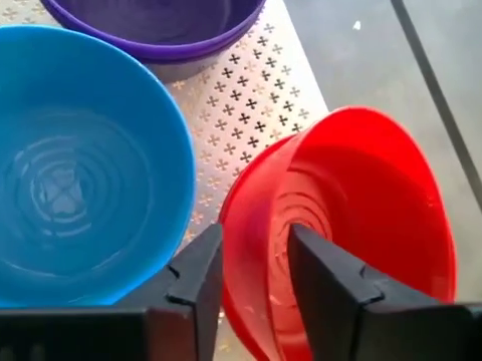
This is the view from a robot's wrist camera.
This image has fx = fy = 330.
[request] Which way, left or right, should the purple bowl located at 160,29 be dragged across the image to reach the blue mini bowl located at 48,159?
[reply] left
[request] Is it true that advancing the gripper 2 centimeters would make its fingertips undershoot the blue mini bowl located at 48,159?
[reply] yes
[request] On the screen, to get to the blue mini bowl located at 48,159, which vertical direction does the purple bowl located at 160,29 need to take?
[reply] down
